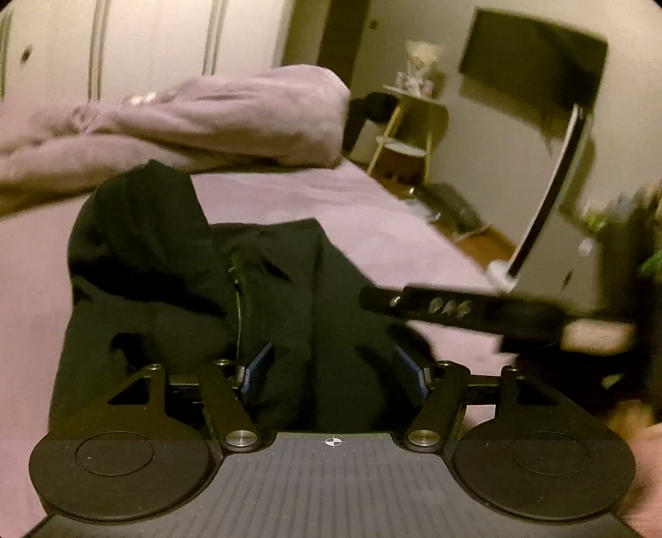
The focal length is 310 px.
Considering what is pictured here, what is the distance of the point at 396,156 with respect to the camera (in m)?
2.026

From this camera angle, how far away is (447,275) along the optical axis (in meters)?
0.503

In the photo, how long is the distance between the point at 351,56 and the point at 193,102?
2.644 meters

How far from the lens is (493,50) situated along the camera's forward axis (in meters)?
1.415

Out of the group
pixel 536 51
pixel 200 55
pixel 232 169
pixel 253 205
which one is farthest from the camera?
pixel 200 55

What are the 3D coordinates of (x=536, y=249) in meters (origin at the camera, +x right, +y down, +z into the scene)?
(1.100, -0.124, 1.379)

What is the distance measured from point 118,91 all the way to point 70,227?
1669 mm

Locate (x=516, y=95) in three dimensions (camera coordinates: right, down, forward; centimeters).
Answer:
(115.6, -110.5, 142.3)

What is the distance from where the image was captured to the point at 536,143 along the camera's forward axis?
4.756 feet

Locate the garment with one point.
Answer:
(186,289)

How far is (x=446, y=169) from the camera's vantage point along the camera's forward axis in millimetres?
2026

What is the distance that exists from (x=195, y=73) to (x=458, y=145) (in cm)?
186.2

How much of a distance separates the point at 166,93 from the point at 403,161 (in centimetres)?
163.8

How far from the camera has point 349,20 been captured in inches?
94.50

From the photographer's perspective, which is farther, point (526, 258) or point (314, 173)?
point (526, 258)

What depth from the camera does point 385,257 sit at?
1.664 ft

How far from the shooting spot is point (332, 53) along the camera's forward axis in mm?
2742

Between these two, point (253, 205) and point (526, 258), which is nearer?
point (253, 205)
